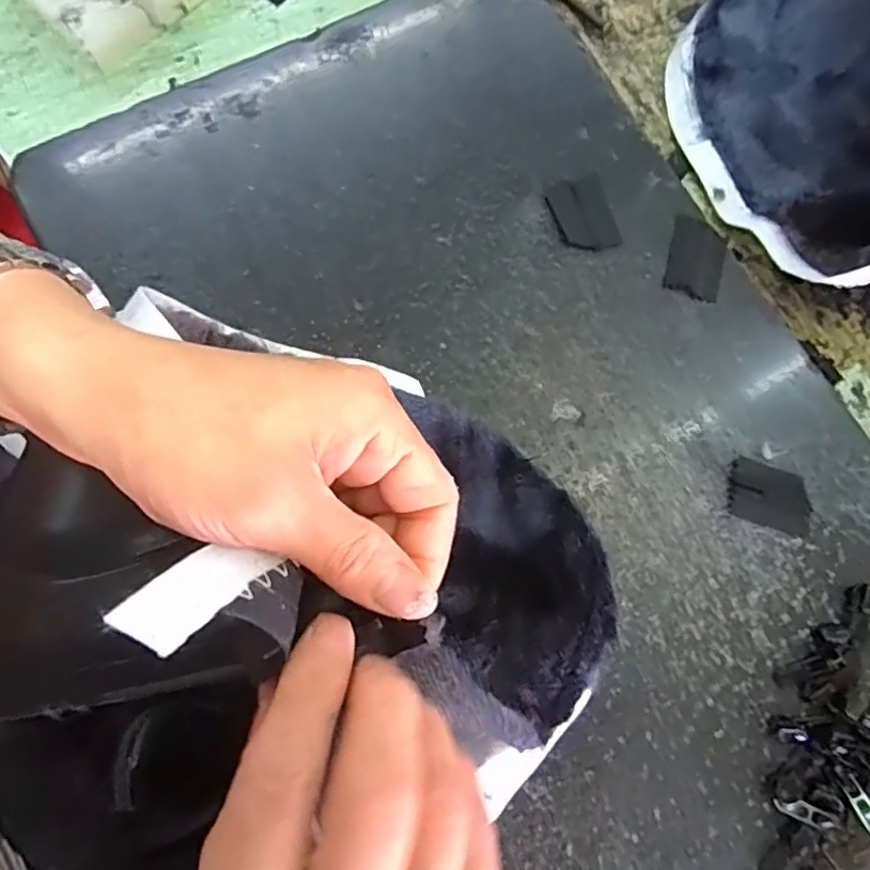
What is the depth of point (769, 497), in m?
0.286
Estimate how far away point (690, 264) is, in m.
0.315
